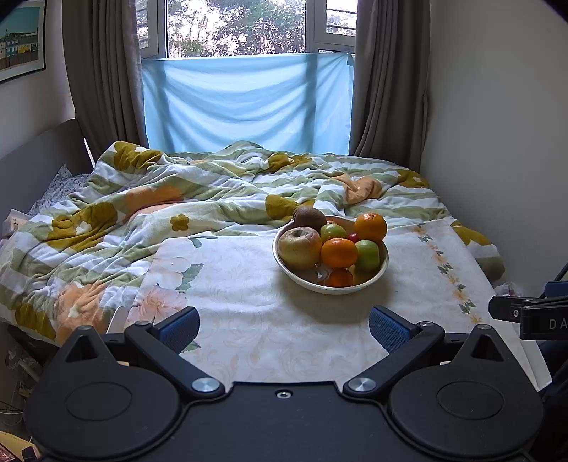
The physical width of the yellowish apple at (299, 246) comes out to 7 centimetres.
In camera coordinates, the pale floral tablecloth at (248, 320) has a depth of 36 centimetres.
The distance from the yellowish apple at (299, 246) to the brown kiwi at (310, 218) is 8 centimetres.
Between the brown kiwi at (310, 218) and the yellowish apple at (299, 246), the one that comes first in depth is the yellowish apple.
